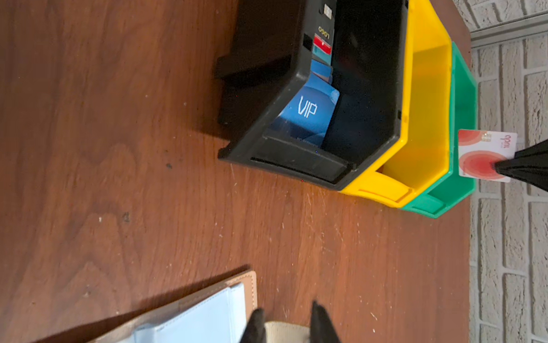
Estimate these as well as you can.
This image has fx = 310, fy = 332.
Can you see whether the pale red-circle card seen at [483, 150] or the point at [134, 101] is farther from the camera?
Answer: The pale red-circle card seen at [483, 150].
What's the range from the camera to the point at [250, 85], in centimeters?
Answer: 18.6 centimeters.
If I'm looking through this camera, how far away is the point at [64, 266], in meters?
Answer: 0.154 meters.
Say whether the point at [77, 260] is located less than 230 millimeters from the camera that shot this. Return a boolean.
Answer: True
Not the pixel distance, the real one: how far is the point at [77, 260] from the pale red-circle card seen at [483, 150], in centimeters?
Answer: 42.2 centimeters.
